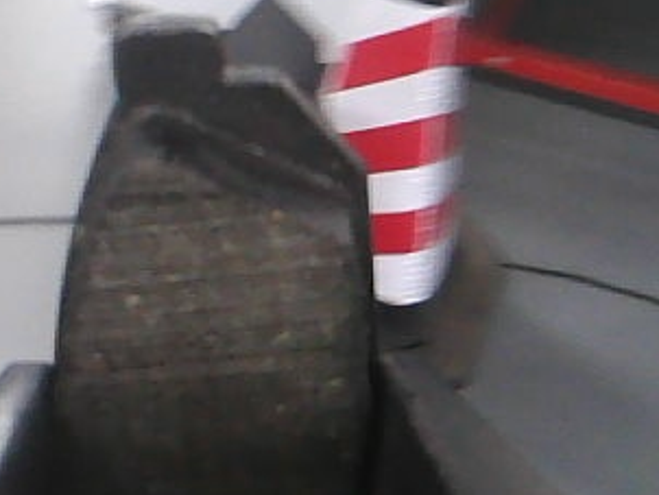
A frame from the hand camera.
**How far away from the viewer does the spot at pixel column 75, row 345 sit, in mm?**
114 millimetres.

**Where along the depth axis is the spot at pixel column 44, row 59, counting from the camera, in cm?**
199.9 centimetres.

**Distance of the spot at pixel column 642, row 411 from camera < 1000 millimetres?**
No.

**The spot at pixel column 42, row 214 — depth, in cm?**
167.7 centimetres.

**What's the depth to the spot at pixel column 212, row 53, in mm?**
120 millimetres.

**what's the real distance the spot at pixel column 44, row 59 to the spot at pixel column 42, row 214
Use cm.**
45.4 centimetres.

